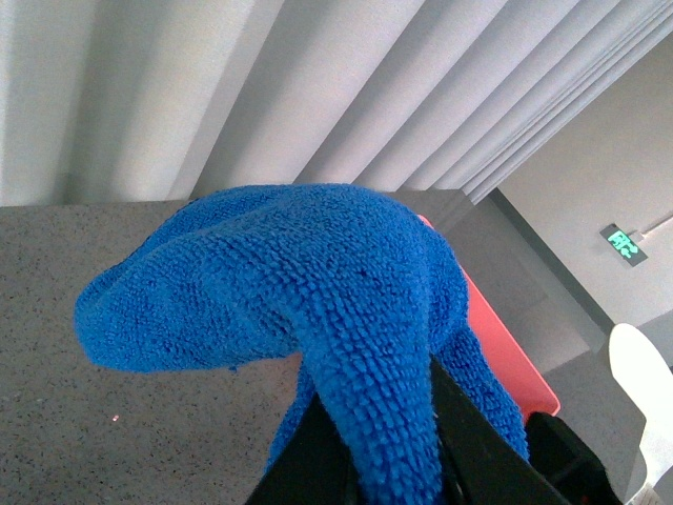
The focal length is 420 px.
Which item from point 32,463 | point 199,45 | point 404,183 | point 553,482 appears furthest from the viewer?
point 404,183

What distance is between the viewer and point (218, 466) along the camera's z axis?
368 millimetres

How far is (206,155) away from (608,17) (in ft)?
2.571

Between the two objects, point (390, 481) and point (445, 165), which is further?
point (445, 165)

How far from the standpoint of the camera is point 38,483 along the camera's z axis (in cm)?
29.3

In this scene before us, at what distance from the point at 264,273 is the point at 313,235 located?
0.51 inches

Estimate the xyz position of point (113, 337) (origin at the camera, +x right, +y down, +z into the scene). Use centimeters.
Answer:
(-6.1, 2.1, 11.5)

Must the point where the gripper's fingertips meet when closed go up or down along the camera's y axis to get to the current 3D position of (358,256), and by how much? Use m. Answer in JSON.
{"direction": "up", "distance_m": 0.022}

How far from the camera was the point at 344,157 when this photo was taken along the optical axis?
681 millimetres

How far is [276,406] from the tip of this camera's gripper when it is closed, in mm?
365

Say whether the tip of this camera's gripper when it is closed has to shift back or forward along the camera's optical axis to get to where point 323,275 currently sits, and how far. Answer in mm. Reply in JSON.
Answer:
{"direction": "back", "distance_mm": 26}

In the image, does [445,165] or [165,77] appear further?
[445,165]

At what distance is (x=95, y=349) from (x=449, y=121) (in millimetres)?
722

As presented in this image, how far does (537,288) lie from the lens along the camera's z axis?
99.1cm

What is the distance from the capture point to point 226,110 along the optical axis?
461 mm

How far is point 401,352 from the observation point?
2.76 inches

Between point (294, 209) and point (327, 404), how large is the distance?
0.046 m

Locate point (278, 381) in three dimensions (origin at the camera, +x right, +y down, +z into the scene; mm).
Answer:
(-63, 133, 456)

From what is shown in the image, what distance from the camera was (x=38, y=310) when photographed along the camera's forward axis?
367mm

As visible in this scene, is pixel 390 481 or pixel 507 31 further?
pixel 507 31

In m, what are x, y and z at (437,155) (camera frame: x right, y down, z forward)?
(0.215, -0.220, 0.884)

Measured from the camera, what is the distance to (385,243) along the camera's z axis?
8.6 cm

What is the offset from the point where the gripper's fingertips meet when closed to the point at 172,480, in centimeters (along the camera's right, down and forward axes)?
(-14.2, 16.0, 24.0)

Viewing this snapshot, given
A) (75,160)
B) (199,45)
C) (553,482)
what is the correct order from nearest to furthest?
(553,482) → (199,45) → (75,160)

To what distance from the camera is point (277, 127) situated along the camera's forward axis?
0.535 meters

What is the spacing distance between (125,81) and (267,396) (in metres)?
0.346

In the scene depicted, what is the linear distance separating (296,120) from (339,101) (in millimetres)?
60
